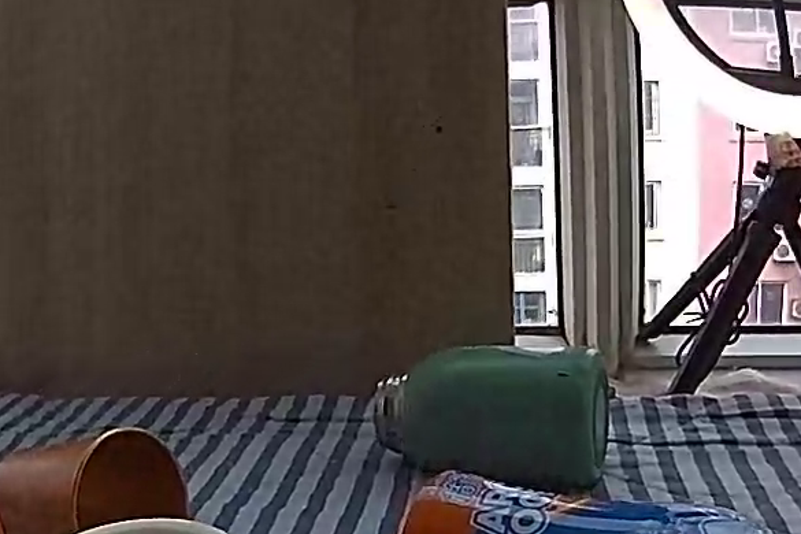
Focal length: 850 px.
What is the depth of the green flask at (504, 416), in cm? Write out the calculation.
Real span ≈ 13.2 cm
Endpoints: (372, 412), (606, 420)
Apparent span = √((606 − 372)² + (420 − 412)²) = 234 px
Depth = focal length × real span / apparent span = 850 × 13.2 / 234 = 47.9 cm
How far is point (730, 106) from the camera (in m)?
0.548
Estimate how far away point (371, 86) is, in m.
0.592
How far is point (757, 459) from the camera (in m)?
0.472
